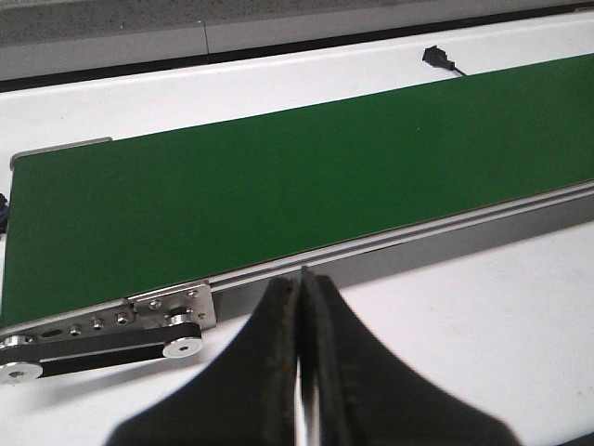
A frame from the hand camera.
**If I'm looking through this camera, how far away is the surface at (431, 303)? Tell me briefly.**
Measured from the camera, the surface at (431, 303) is 373 mm away.

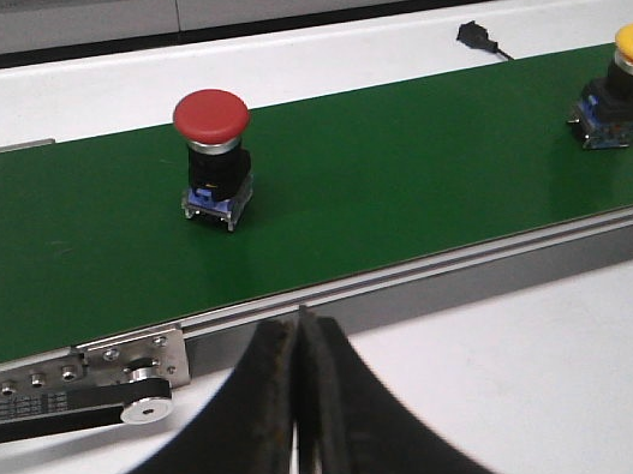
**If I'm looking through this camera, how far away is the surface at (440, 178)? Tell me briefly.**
Measured from the camera, the surface at (440, 178) is 373 mm away.

